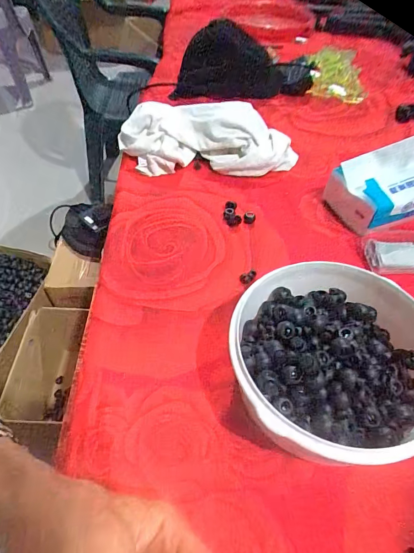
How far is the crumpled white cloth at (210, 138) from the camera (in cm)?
53.2
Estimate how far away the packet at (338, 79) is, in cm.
73.1
